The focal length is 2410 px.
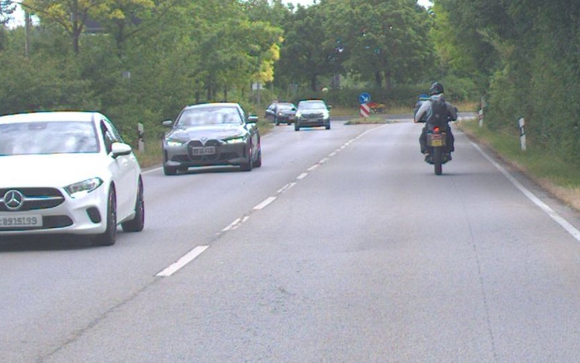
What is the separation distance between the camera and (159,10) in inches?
2794

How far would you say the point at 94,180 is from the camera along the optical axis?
2527 centimetres

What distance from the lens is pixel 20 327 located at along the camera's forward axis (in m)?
16.1

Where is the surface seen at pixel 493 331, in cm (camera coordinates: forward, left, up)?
(1523, -129, -94)

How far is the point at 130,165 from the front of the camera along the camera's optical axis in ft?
84.5

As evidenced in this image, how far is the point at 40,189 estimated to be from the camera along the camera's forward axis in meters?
25.2

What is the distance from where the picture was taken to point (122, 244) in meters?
24.8

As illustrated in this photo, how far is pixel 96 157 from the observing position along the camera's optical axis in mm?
25865

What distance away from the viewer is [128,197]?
25.5m

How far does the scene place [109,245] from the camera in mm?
25025
